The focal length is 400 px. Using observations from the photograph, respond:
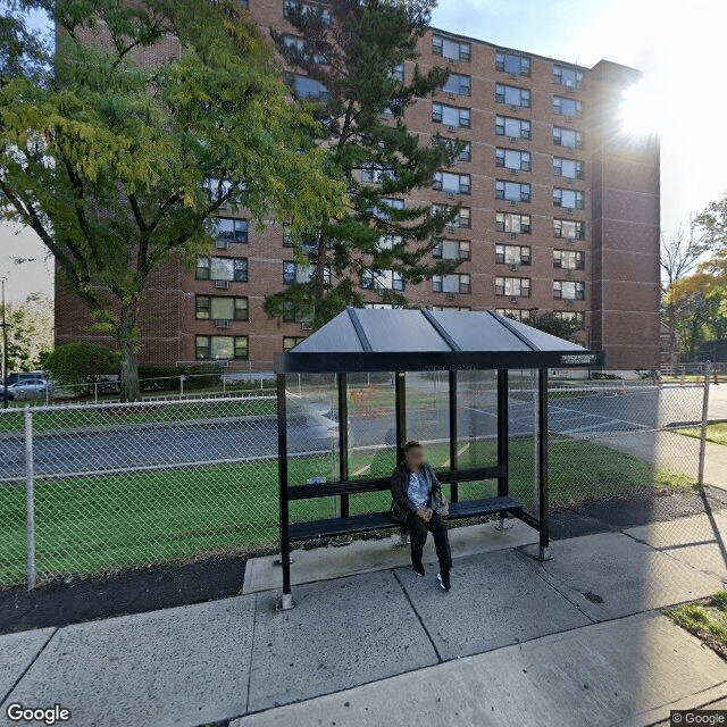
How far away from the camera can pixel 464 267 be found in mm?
32938

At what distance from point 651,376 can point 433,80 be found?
96.1 ft

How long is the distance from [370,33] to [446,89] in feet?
63.9

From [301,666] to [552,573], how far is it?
8.53ft

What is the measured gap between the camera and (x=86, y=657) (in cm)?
291

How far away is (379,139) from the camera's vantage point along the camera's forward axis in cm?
1680

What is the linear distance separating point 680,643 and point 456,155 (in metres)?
19.2

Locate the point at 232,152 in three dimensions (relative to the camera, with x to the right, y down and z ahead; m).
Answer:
(-3.79, -6.08, 11.41)

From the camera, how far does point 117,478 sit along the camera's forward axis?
7082 millimetres

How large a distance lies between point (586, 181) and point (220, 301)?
112ft

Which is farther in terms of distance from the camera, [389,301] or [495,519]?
[389,301]

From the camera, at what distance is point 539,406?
481 cm

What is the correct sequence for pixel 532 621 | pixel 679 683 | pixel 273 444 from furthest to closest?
pixel 273 444, pixel 532 621, pixel 679 683

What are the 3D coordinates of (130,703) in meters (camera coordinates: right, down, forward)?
(-1.50, 2.19, 2.54)

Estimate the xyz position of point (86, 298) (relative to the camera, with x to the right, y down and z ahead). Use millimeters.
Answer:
(-10704, -2528, 15289)

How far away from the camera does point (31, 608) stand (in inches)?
137

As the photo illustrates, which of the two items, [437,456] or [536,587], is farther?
[437,456]

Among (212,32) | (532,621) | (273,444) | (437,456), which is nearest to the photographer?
(532,621)

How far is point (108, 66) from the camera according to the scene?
10.4 metres

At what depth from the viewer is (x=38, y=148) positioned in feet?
40.6

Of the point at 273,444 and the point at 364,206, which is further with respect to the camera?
the point at 364,206

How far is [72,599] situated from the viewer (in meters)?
3.61

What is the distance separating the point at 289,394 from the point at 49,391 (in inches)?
611
